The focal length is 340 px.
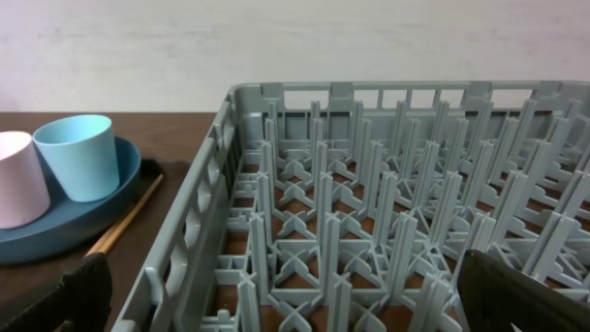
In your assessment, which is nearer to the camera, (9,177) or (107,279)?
(107,279)

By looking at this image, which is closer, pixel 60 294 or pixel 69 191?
pixel 60 294

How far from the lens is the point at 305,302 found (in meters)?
0.270

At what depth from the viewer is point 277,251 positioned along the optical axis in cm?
31.3

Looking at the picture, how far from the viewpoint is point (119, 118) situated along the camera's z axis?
60.3 centimetres

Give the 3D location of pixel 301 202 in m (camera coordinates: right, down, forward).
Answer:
(0.007, 0.042, 0.392)

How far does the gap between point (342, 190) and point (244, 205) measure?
0.115 metres

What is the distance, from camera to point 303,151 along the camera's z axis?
0.456m

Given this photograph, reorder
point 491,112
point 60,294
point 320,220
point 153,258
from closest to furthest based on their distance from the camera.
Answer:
point 60,294 < point 153,258 < point 320,220 < point 491,112

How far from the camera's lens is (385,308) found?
270 mm

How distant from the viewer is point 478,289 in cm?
8.3

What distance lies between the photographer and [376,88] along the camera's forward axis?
1.486 ft

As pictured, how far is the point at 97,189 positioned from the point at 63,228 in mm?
90

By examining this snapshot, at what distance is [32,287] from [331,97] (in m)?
0.380

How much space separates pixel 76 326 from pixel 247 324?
16.6 centimetres

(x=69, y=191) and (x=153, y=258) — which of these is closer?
(x=153, y=258)

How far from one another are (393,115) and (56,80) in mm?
591

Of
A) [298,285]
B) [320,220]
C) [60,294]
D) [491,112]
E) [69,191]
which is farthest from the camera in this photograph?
[491,112]

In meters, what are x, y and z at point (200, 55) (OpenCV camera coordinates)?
(-0.160, -0.189, 0.564)

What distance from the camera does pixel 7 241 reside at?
0.876ft

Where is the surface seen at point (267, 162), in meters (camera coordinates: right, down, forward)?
(-0.030, -0.003, 0.362)

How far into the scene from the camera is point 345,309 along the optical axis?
219 mm

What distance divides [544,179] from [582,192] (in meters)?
0.164
